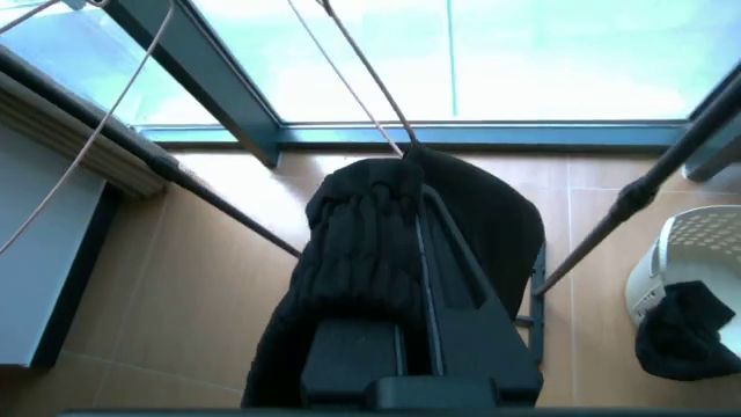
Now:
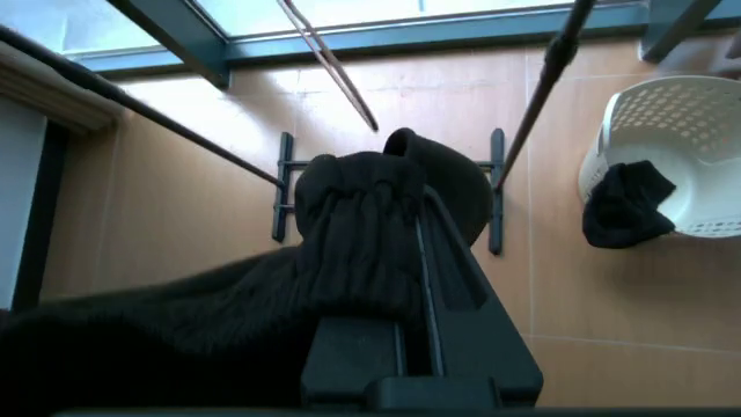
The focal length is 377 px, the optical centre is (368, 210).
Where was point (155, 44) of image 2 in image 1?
[215, 123]
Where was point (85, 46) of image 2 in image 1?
[152, 120]
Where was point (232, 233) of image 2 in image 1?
[260, 311]
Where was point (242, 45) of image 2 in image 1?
[295, 131]
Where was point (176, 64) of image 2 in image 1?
[231, 142]
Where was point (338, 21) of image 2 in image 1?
[387, 117]
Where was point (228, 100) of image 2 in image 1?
[275, 179]
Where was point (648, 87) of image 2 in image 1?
[703, 212]
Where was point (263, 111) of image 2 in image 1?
[306, 193]
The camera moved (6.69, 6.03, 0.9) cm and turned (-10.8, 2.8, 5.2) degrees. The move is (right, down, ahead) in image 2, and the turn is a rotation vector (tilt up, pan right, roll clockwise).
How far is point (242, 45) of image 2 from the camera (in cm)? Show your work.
Same point in image 1: (295, 131)
Lens distortion: small
With the camera's turn undone = (295, 131) rotated by (10.8, -2.8, -5.2) degrees = (260, 60)
Shift in x = 260 - 242 = 18 px
Pixels from centre = 260 - 368 = -108 px
Depth = (focal length × move right - pixels from centre × move ahead) / shift = (377 × 6.69 - (-108) × 0.9) / 18 = (2522.13 - (-97.2)) / 18 = 2619.33 / 18 = 145.5 cm
